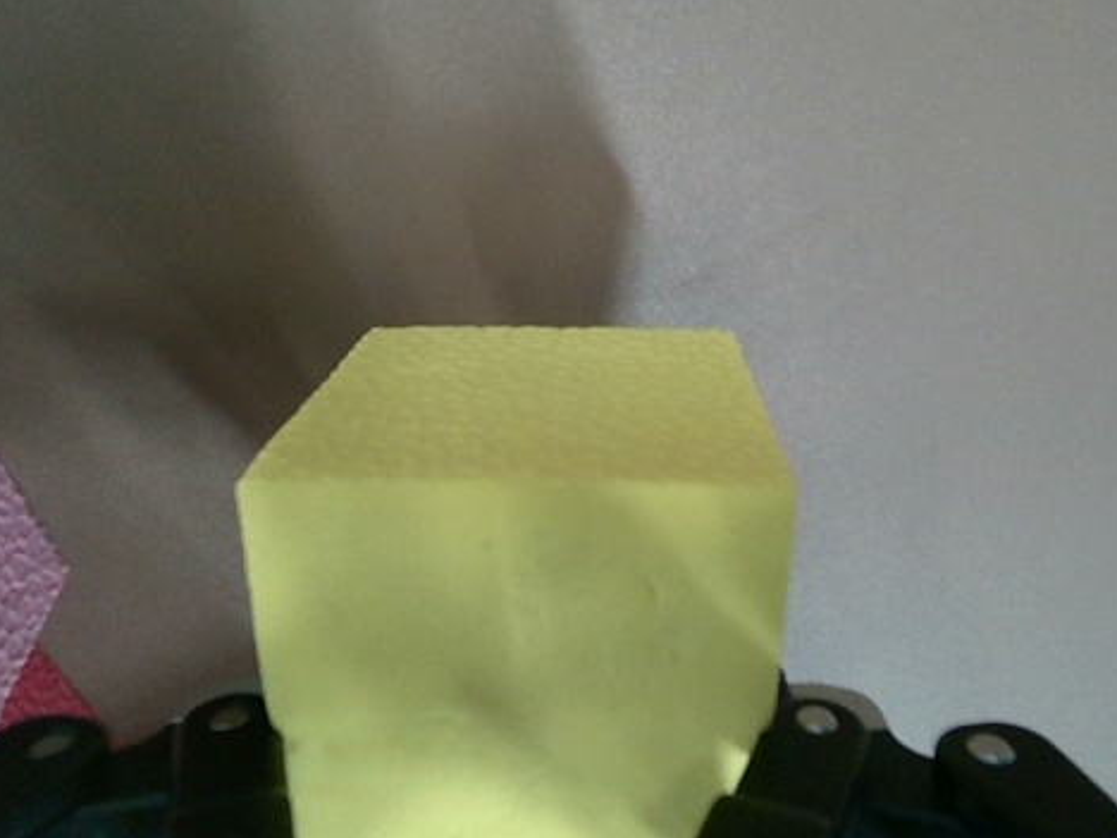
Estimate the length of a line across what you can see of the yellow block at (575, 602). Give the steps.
Physical span ≈ 6.0 cm
Edge pixels: (254, 602), (784, 602)
Span in pixels = 784 − 254 = 530 px
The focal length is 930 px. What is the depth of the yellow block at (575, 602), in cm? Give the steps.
Depth = focal length × physical span / span in pixels = 930 × 6.0 / 530 = 10.5 cm
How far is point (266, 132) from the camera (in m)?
0.154
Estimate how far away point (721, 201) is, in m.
0.177
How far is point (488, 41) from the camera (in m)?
0.155
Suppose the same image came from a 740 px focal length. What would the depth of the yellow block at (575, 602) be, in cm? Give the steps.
Depth = focal length × physical span / span in pixels = 740 × 6.0 / 530 = 8.4 cm
